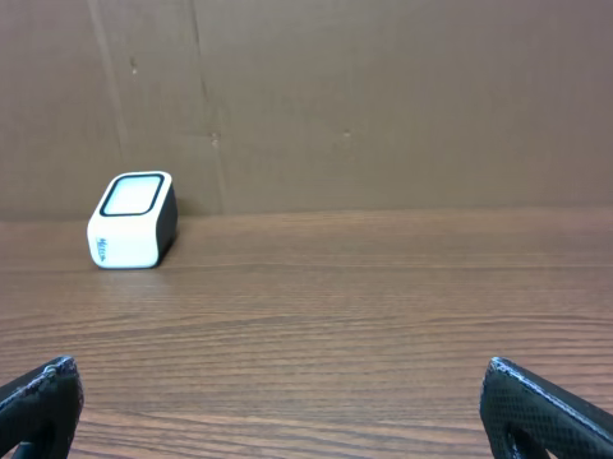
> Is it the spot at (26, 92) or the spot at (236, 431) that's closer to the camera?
the spot at (236, 431)
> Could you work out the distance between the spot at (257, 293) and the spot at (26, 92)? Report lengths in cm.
48.7 centimetres
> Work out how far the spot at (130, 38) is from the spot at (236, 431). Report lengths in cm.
52.6 centimetres
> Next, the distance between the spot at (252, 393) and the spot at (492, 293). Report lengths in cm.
26.4 centimetres
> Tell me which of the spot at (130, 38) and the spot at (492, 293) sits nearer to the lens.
the spot at (492, 293)
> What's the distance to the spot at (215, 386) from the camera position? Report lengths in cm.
33.4 centimetres
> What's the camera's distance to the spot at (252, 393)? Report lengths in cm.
32.6 centimetres
